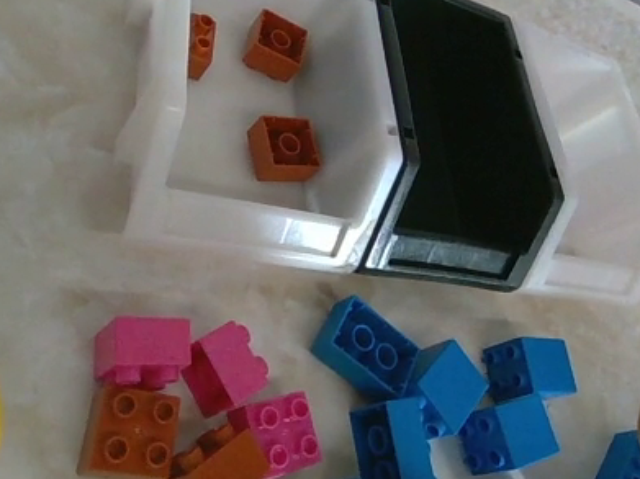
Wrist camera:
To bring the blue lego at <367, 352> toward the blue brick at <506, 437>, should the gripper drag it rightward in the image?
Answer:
yes
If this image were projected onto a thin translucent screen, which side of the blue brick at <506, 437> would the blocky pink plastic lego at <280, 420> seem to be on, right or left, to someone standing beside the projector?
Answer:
left
